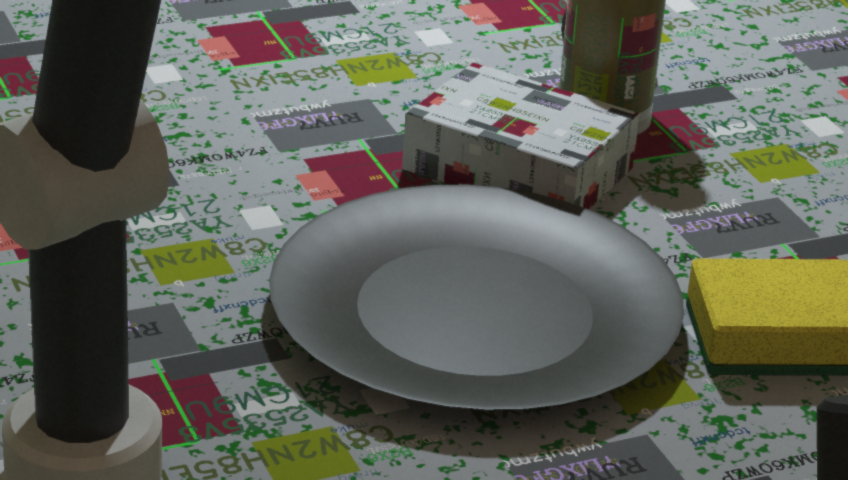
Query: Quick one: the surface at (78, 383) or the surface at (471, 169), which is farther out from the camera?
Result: surface at (471, 169)
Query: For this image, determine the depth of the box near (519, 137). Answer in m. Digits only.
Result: 1.247
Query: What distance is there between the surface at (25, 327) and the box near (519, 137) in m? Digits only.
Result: 0.303
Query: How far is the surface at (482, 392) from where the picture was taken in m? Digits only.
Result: 1.075
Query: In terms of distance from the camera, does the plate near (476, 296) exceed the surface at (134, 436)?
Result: yes
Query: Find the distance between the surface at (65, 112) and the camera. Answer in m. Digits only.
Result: 0.888
